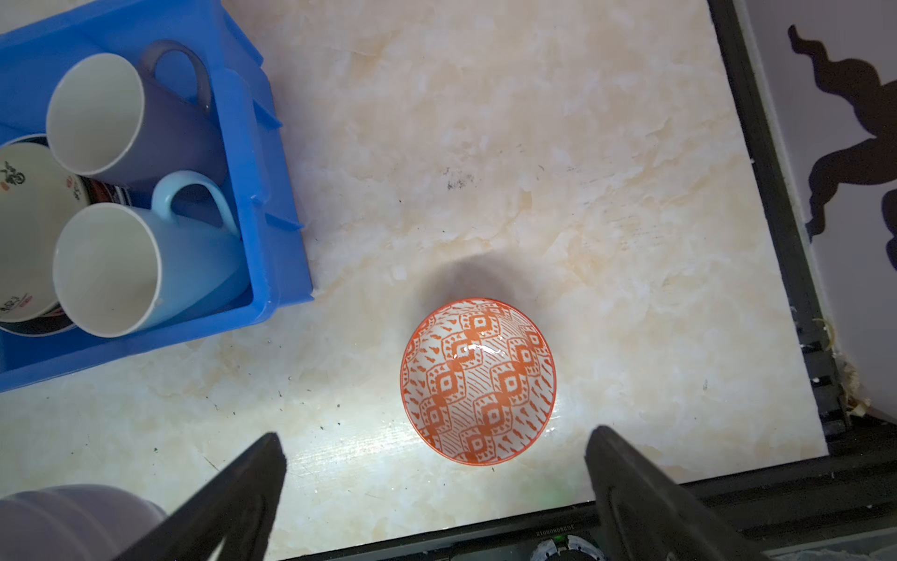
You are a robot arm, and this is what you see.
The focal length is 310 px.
Approach-axis distance from fingertips to the light-blue mug near (145, 265), please. [millimetres] Return JSON.
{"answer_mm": 163}
Does the TCP fall short of the orange-and-white diamond-patterned bowl near (478, 363) after 260 mm along its heading? Return JSON.
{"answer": false}
In the photo, does the light-blue mug near (145, 265) appear to the left of the hand? Return JSON.
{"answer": true}
